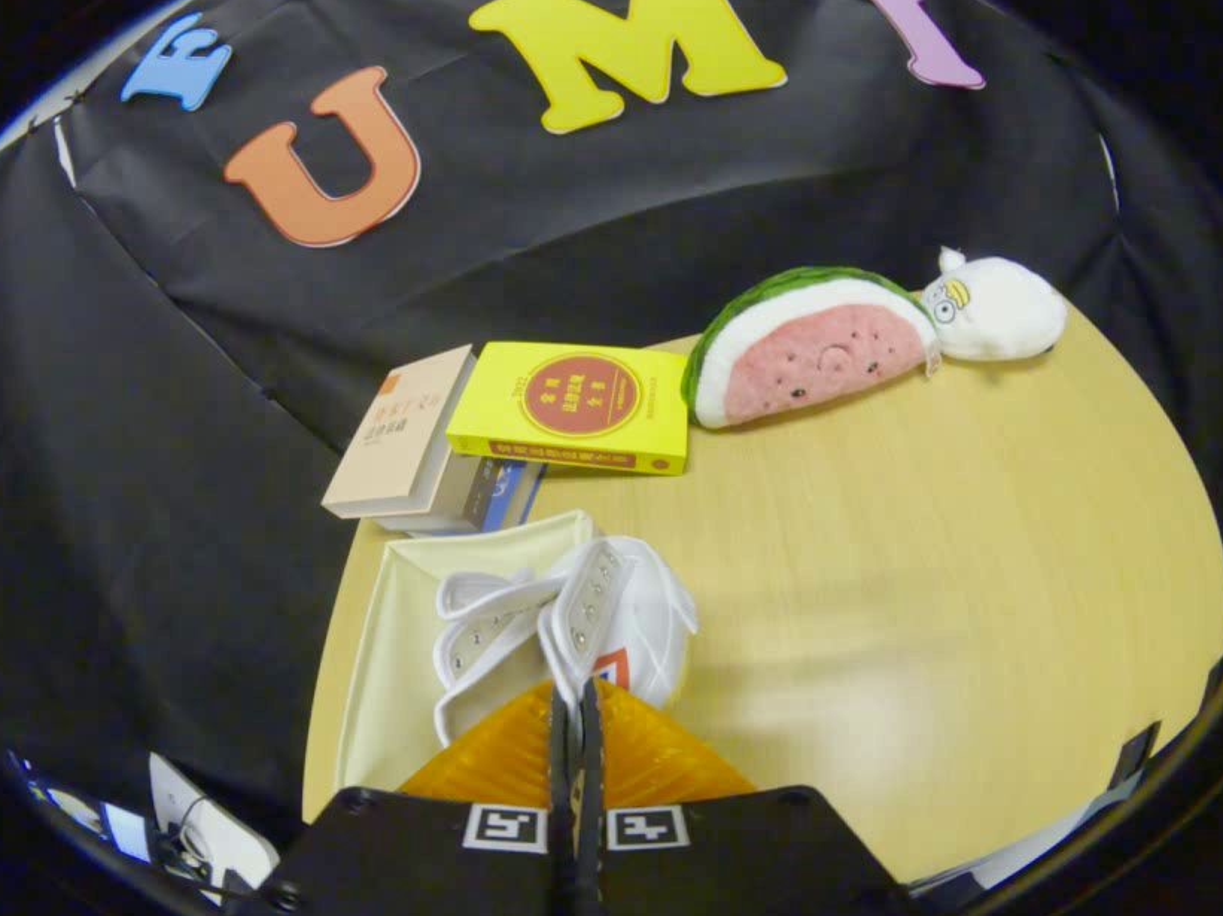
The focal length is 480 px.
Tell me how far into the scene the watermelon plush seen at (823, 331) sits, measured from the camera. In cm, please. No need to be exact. About 43 cm.
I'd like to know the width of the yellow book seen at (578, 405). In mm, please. 263 mm or so.
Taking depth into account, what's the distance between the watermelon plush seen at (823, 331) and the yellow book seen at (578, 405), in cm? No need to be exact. Around 28 cm.
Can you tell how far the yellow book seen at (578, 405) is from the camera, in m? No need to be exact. About 0.54 m.
